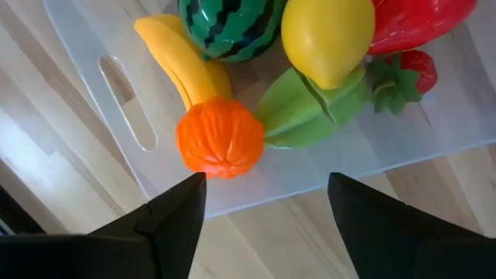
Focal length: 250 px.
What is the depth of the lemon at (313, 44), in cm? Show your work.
Physical size ≈ 4.0 cm
Opposite edges: (283, 44), (370, 44)
Size in the image = 370 − 283 = 87 px
Depth = focal length × physical size ÷ size in the image = 250 × 4.0 ÷ 87 = 11.5 cm
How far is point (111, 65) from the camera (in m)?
0.198
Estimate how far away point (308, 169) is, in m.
0.205
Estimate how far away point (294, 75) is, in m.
0.147
